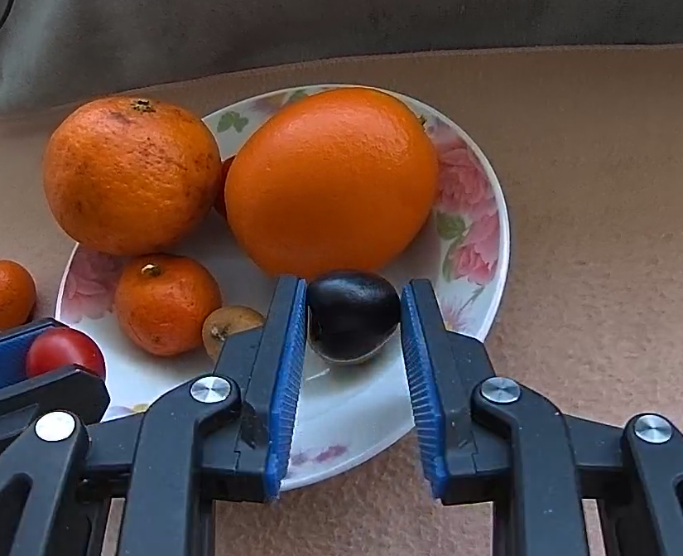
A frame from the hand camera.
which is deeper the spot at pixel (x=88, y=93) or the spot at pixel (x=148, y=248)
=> the spot at pixel (x=88, y=93)
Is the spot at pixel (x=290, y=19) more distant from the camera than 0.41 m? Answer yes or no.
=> no
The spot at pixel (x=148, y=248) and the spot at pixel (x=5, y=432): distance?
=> 0.092 m
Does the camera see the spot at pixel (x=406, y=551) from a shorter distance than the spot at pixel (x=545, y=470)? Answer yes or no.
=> no
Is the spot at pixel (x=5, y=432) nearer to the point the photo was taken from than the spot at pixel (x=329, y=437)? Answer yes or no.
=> yes
